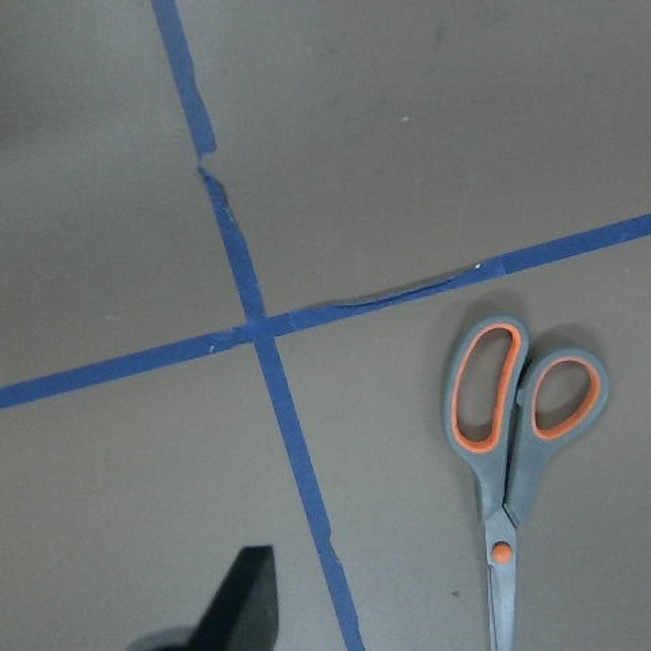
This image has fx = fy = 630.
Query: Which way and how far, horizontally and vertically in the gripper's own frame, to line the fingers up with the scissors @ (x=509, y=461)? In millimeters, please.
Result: Go 32 millimeters to the right and 23 millimeters down.
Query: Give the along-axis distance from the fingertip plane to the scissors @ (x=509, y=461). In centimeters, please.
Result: Around 14.8 centimeters forward.
